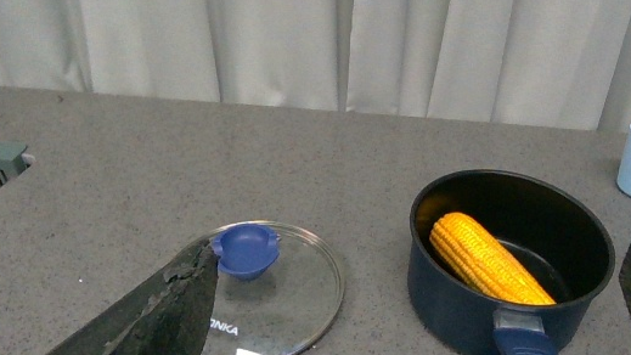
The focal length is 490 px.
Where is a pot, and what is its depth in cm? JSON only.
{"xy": [553, 234], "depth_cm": 45.9}
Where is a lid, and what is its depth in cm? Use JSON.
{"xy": [269, 317], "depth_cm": 41.2}
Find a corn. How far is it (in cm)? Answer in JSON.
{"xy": [466, 246], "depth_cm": 42.3}
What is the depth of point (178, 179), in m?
0.578
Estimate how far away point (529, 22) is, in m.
0.661
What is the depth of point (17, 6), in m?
0.679
